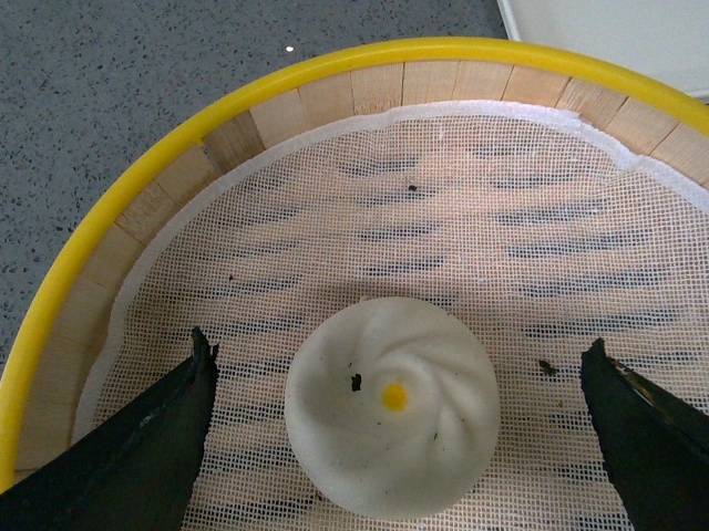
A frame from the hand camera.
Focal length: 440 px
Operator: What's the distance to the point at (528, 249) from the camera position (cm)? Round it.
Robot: Approximately 15 cm
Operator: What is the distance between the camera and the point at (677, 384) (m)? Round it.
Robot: Approximately 0.13 m
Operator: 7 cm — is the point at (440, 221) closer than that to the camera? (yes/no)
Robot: No
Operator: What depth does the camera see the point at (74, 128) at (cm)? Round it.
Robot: Approximately 21 cm
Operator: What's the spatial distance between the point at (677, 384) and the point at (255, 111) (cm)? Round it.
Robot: Approximately 15 cm
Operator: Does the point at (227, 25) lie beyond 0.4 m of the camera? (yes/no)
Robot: No
